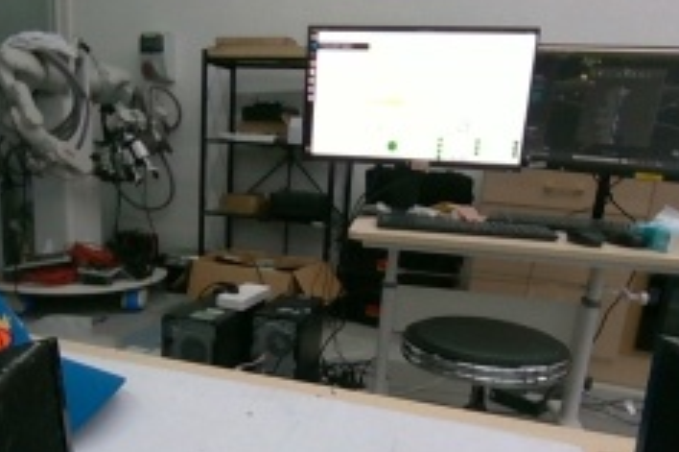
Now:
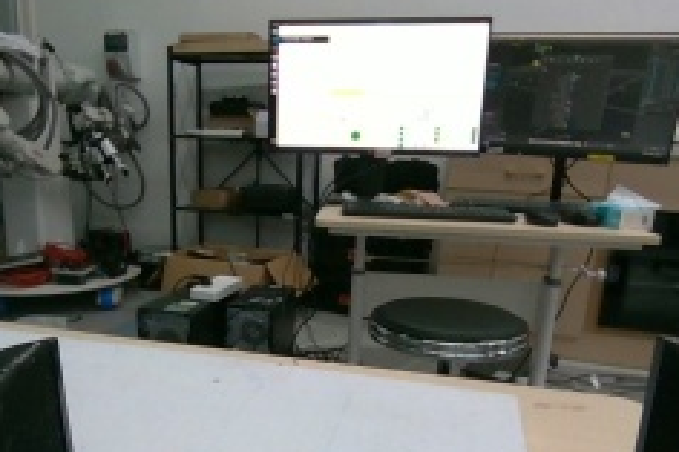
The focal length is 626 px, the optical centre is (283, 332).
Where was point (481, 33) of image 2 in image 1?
[528, 44]
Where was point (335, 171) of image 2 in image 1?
[367, 180]
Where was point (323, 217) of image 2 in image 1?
[356, 228]
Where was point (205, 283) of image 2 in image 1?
[232, 291]
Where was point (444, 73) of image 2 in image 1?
[487, 84]
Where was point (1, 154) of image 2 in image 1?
[33, 152]
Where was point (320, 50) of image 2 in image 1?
[360, 57]
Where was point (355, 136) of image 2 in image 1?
[392, 146]
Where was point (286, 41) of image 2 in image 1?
[324, 47]
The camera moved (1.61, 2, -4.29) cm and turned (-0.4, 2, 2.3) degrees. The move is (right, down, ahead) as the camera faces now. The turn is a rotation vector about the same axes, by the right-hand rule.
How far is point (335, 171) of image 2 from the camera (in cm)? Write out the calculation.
Match in image 1: (367, 180)
Lens distortion: small
Corrected for the turn = (367, 180) rotated by (0.4, -2, -2.3) degrees = (339, 173)
Parallax in x = 339 - 335 = 4 px, too small to triangulate
Depth by eye: about 315.8 cm
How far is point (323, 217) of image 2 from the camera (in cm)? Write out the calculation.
Match in image 1: (356, 228)
Lens distortion: small
Corrected for the turn = (356, 228) rotated by (0.4, -2, -2.3) degrees = (330, 221)
Parallax in x = 330 - 323 = 7 px, too small to triangulate
Depth by eye: about 155.2 cm
